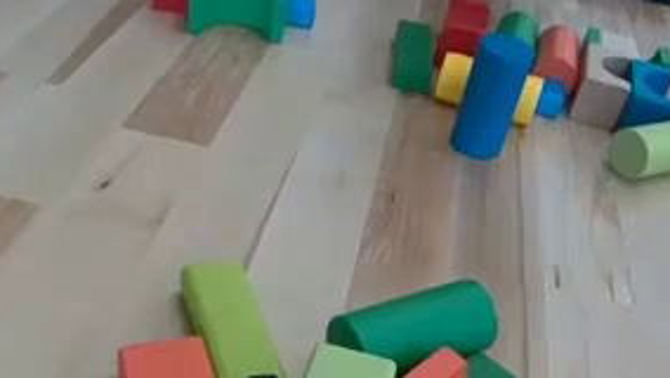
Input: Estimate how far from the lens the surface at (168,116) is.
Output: 16.5 inches or so.
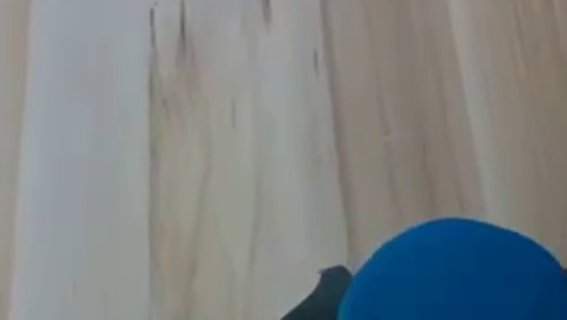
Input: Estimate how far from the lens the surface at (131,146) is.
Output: 7.0 inches or so.
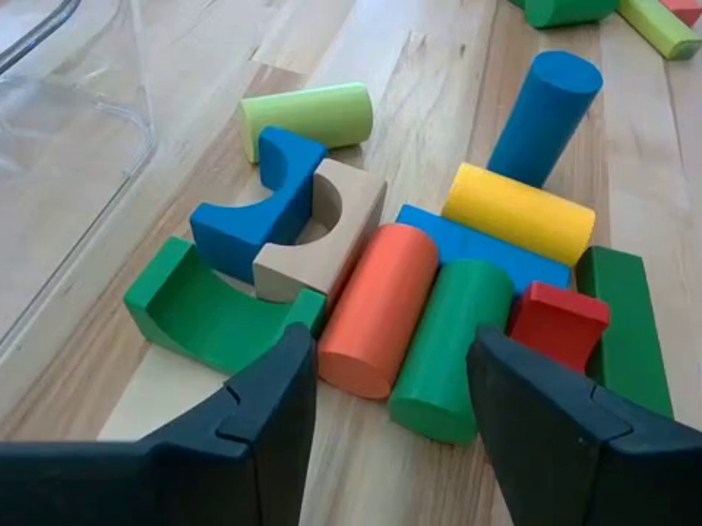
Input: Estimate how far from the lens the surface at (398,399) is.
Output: 5.9 inches or so.
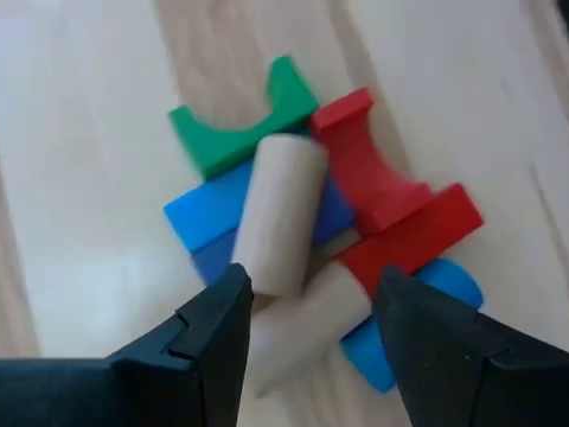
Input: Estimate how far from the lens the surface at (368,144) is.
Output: 7.3 inches or so.
